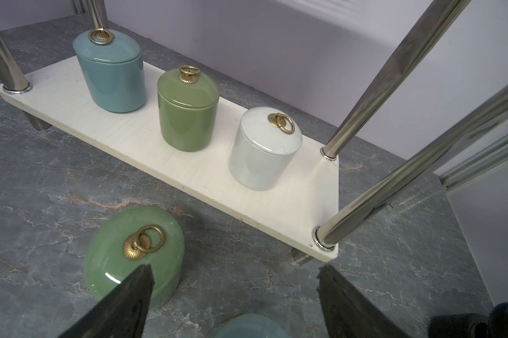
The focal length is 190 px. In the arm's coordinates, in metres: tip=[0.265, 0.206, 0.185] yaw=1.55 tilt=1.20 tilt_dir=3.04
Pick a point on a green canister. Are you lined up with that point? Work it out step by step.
Green canister: pixel (111, 253)
Going straight down, the gripper lands at: (202, 319)
Offset right in the image ~ -0.087 m
Offset up in the image ~ 0.030 m
Image right, in the arm's axes = (cos(yaw), sin(yaw)) = (cos(1.55), sin(1.55)) = (0.021, 1.000)
Image up, in the arm's axes = (-sin(yaw), cos(yaw)) = (-1.000, 0.021)
Move = offset right * image right + offset up * image up = -0.087 * (0.021, 1.000) + 0.030 * (-1.000, 0.021) = (-0.032, -0.086) m
New position = tip + move = (0.265, 0.206) + (-0.032, -0.086) = (0.233, 0.120) m
Distance to move = sqrt((-0.032)**2 + (-0.086)**2) = 0.092 m
Lined up (within 0.02 m)? 0.092 >= 0.02, so no
